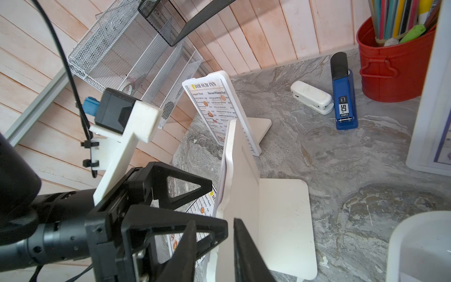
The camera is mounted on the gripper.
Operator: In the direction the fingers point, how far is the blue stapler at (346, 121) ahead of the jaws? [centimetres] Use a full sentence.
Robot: The remaining forward travel before the fingers are even with the blue stapler at (346, 121) is 22.2 centimetres.
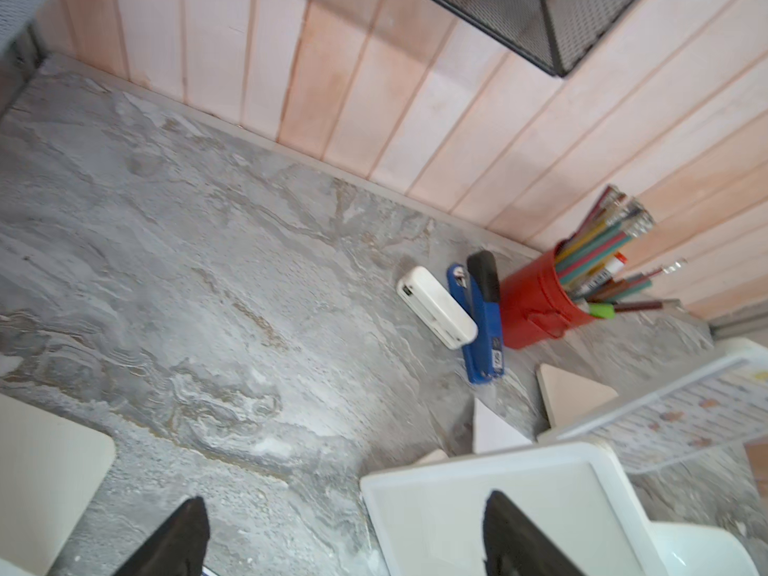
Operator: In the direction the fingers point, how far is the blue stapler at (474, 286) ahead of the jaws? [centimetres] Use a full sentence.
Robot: The remaining forward travel before the fingers are even with the blue stapler at (474, 286) is 33.3 centimetres.
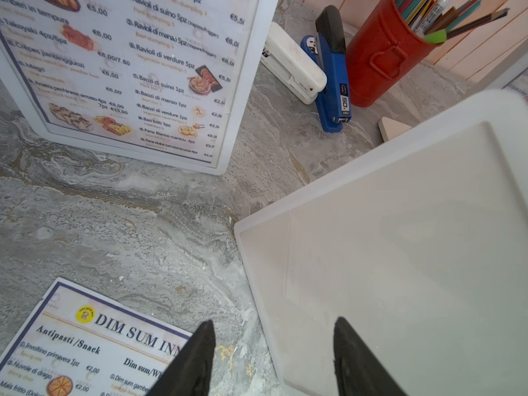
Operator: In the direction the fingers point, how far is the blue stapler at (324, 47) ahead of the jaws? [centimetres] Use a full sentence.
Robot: The remaining forward travel before the fingers are even with the blue stapler at (324, 47) is 30.1 centimetres.
